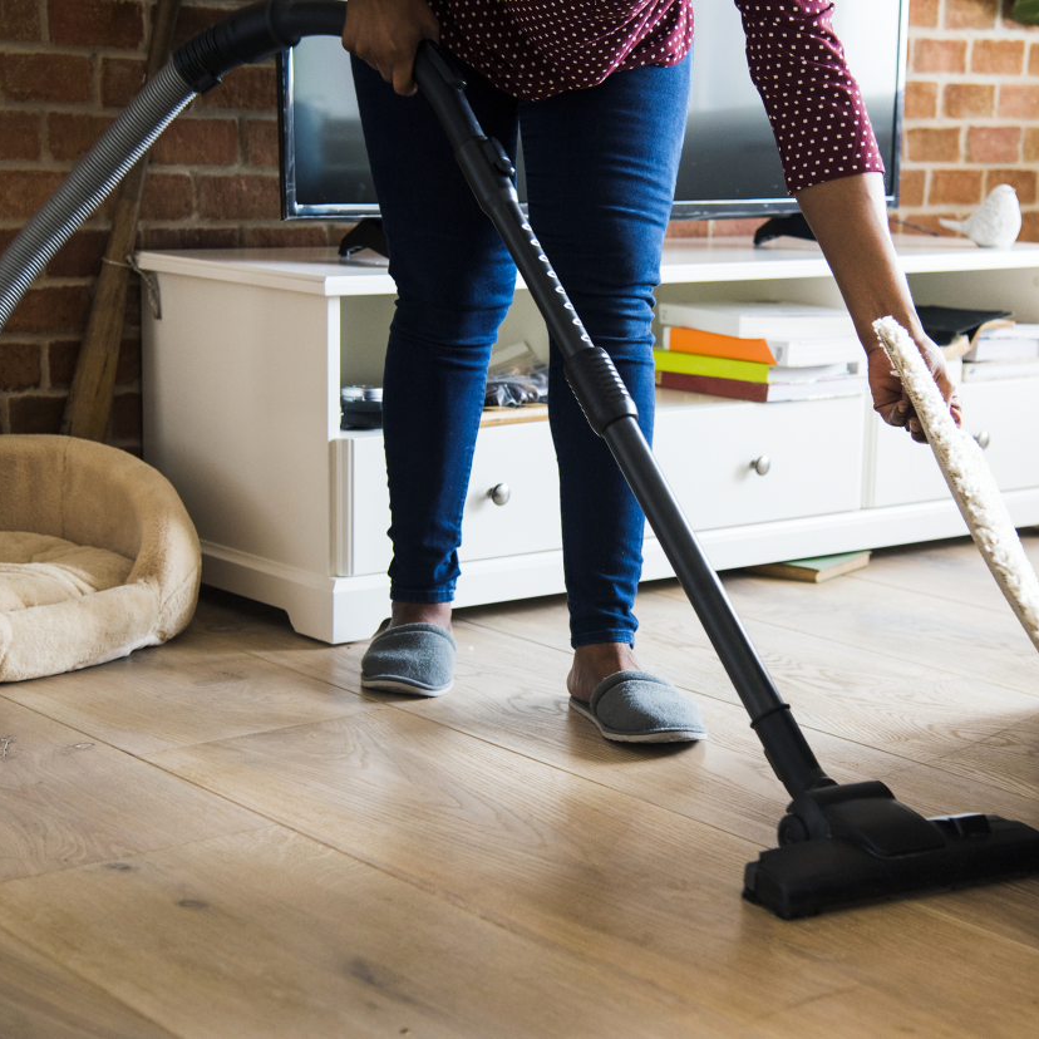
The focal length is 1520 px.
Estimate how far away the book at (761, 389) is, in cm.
221.3
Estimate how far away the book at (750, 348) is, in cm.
219.3
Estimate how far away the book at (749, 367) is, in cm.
220.3
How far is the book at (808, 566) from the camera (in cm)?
219.1
